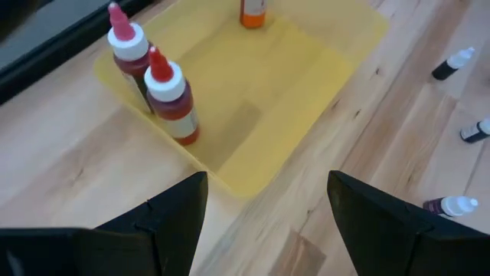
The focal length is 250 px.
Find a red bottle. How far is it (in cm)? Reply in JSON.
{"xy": [128, 41], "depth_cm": 18.6}
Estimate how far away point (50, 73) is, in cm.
28.3
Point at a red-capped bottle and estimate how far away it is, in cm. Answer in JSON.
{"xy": [171, 100], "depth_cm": 18.3}
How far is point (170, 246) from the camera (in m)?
0.07
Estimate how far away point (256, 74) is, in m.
0.30
